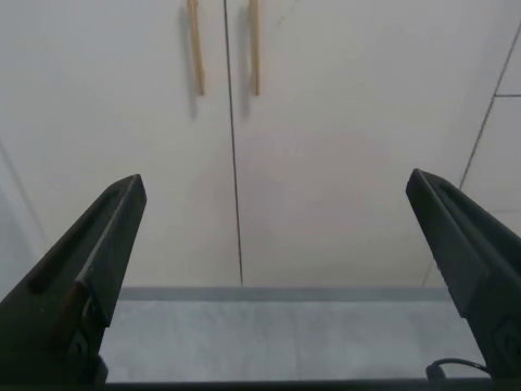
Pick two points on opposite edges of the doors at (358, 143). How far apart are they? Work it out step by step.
True size: about 40.0 cm
Edges: (237, 143), (473, 143)
Size in the image = 473 - 237 = 236 px
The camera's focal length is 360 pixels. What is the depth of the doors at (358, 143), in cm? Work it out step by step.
Distance from the camera = focal length * true size / size in the image = 360 * 40.0 / 236 = 61.0 cm
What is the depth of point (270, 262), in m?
0.768
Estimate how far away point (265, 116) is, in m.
0.565
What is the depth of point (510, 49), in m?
0.505
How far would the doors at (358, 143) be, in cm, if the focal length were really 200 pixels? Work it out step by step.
Distance from the camera = focal length * true size / size in the image = 200 * 40.0 / 236 = 33.9 cm
